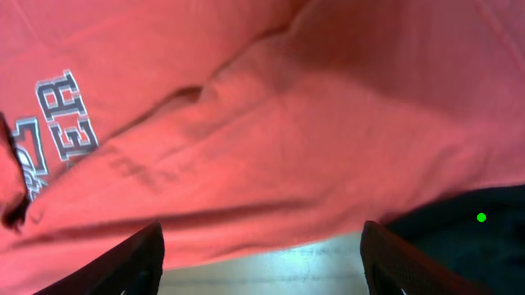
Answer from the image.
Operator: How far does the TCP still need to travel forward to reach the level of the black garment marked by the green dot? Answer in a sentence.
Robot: Measured along the approach axis, the fingertips are short of the black garment marked by the green dot by 2.2 in.
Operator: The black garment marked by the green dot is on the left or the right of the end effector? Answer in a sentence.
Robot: Horizontally, the black garment marked by the green dot is offset from the gripper to the right.
